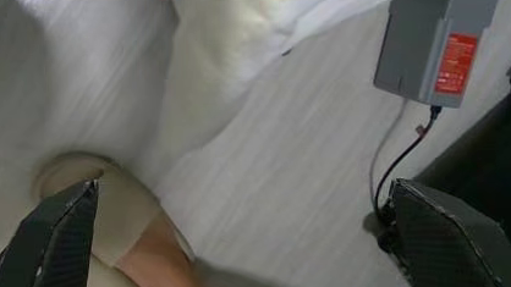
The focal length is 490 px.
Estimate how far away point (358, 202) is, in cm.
80.0
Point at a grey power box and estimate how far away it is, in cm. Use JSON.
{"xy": [435, 33], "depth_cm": 67.5}
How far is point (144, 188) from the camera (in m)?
0.660
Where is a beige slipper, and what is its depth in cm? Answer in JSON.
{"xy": [121, 236], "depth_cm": 62.1}
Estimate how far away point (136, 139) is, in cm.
66.2
